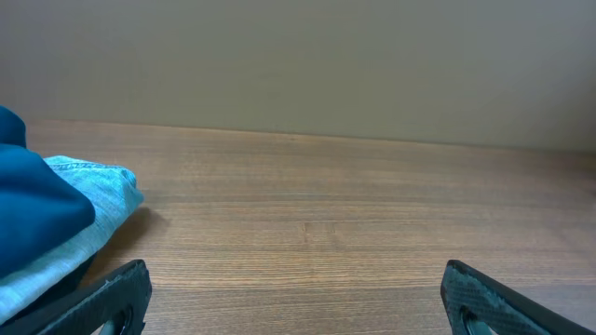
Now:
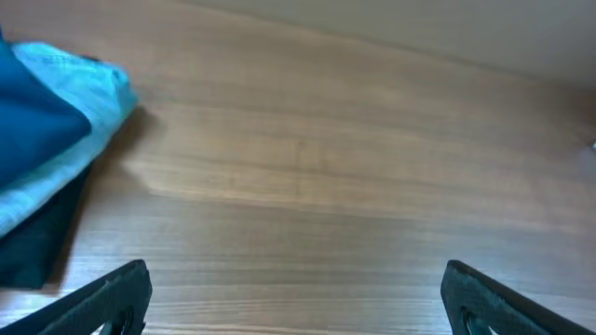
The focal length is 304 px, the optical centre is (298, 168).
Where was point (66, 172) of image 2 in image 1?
[62, 266]
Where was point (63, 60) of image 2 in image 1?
[77, 166]
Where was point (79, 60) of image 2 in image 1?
[92, 164]
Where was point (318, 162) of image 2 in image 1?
[327, 240]
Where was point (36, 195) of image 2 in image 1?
[24, 292]
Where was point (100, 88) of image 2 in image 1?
[108, 186]
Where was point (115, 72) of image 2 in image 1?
[123, 171]
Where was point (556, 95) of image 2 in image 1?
[543, 158]
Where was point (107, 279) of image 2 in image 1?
on the gripper
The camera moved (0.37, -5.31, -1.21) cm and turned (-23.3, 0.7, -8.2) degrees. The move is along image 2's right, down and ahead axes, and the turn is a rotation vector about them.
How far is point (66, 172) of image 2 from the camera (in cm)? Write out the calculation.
Match in image 1: (62, 266)
Lens distortion: small
With the camera's turn undone = (62, 266) rotated by (23.3, -0.7, 8.2) degrees = (59, 106)
Disparity in y = 106 - 172 = -66 px
Pixels from centre = 106 - 168 = -62 px
Depth = (focal length × move down - pixels from centre × move ahead) / disparity = (304 × (-5.31) - (-62) × (-1.21)) / (-66) = (-1614.24 - 75.02) / (-66) = -1689.26 / (-66) = 25.6 cm
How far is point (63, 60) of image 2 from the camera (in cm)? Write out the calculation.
Match in image 1: (77, 166)
Lens distortion: small
With the camera's turn undone = (77, 166) rotated by (23.3, -0.7, 8.2) degrees = (57, -3)
Disparity in y = -3 - 60 = -63 px
Pixels from centre = -3 - 168 = -171 px
Depth = (focal length × move down - pixels from centre × move ahead) / disparity = (304 × (-5.31) - (-171) × (-1.21)) / (-63) = (-1614.24 - 206.91) / (-63) = -1821.15 / (-63) = 28.9 cm
